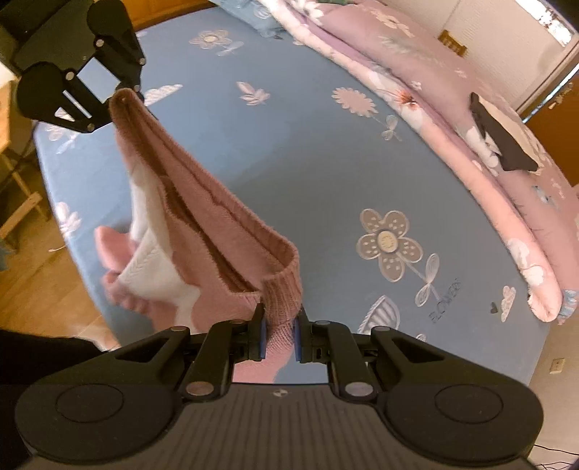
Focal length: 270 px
Relative to the camera, point (403,123) is deeper than point (328,298) by 21.2 cm.
From point (328,298) to point (254,186) it is 29.1 cm.
The distance separating point (375,73) and point (403,123) is roughly 19.2 cm.
Between point (345,67) and point (254,186), the one closer to the camera is point (254,186).
Looking through the camera, point (193,35) is about 79.0 cm away.
The z-distance from the camera to point (375,73) is 71.5 cm.
From where the picture was taken, point (180,36) is about 78.2 cm away.
The direct distance between point (345,67) and point (180,36) works out to 65.8 cm.
